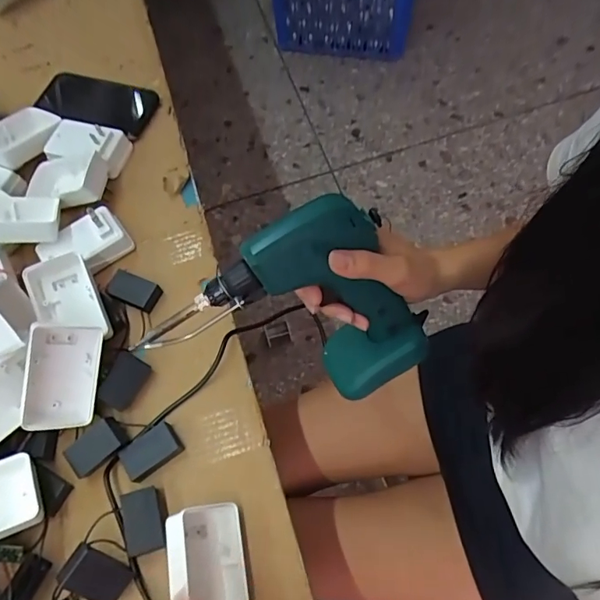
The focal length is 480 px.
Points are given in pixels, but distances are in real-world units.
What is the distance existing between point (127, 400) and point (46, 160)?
12.29 inches

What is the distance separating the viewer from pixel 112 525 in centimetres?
38.7

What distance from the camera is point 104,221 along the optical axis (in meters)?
0.49

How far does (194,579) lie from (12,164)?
474 millimetres

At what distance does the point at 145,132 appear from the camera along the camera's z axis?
0.58m

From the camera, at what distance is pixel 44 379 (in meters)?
0.42

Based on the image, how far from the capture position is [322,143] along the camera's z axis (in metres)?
1.42

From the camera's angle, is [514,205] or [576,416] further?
[514,205]

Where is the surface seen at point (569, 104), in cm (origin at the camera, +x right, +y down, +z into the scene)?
(77.0, -56.0, 136.1)

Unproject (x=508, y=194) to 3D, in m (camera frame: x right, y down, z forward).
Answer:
(0.584, -0.296, 1.333)

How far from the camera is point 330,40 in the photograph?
1.38 m

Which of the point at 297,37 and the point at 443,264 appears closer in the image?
the point at 443,264

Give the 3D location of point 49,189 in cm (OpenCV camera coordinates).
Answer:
(-29.2, -12.9, 55.6)

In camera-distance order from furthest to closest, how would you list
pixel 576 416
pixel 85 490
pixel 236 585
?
pixel 85 490 > pixel 236 585 > pixel 576 416

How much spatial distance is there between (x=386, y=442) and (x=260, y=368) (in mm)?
654

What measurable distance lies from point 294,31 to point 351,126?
32.0cm

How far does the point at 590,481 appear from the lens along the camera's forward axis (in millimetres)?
277

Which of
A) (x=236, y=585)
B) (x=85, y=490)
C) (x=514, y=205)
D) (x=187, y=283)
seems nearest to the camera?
(x=236, y=585)

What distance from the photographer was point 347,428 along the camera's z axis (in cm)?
55.8

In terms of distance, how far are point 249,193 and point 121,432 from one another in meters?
1.07

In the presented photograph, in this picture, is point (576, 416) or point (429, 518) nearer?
point (576, 416)

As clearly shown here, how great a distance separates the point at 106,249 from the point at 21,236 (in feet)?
0.26

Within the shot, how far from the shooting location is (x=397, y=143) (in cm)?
138.1
